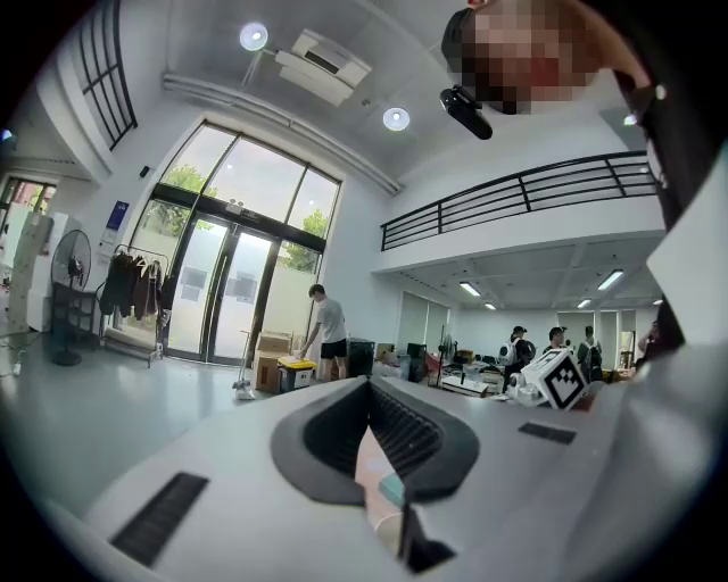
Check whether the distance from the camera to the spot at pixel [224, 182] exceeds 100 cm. Yes
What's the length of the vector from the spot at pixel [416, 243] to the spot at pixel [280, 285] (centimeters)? Best guess: 266.6 cm.
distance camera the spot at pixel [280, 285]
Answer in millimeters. I'd estimate 2987 mm.
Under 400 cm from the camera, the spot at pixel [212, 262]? Yes
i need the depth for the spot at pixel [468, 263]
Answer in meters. About 2.799 m from the camera.
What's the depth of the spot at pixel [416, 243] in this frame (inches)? Somewhere near 121.9 in.
